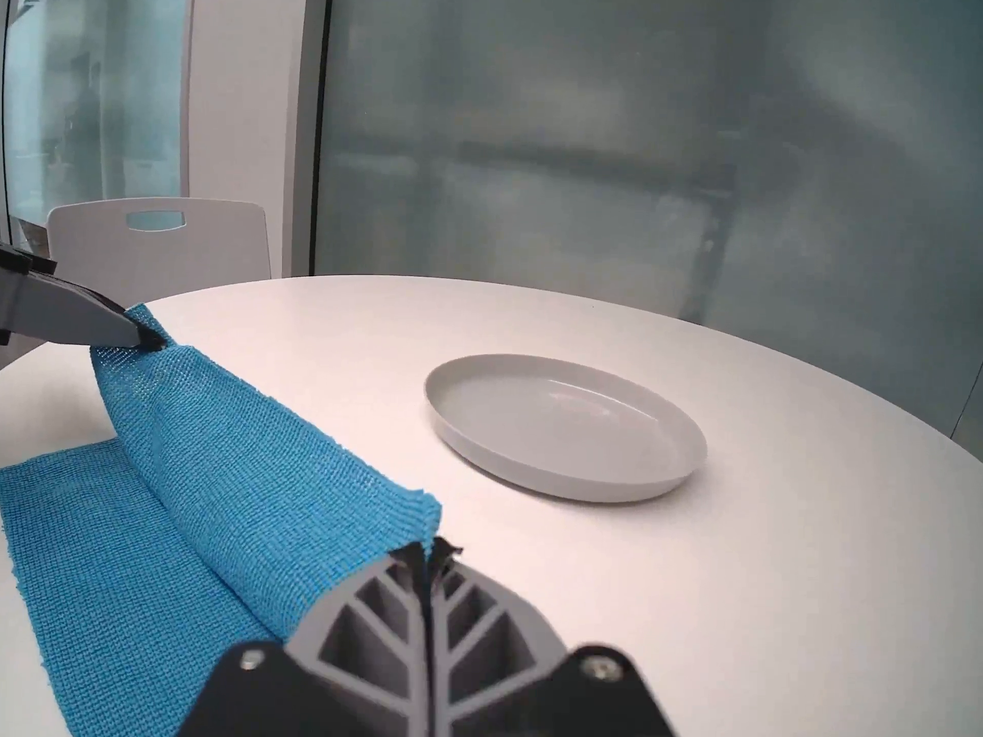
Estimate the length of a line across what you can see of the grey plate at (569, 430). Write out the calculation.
Physical size ≈ 17.6 cm
Edge pixels: (425, 392), (700, 465)
Size in the image = √((700 − 425)² + (465 − 392)²) = 285 px
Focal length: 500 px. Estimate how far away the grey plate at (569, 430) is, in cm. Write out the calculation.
Distance = focal length × physical size / size in the image = 500 × 17.6 / 285 = 30.9 cm
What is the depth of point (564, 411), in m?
0.363
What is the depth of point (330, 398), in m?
0.341
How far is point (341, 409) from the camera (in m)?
0.328
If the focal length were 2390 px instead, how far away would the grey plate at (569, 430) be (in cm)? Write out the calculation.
Distance = focal length × physical size / size in the image = 2390 × 17.6 / 285 = 147.6 cm
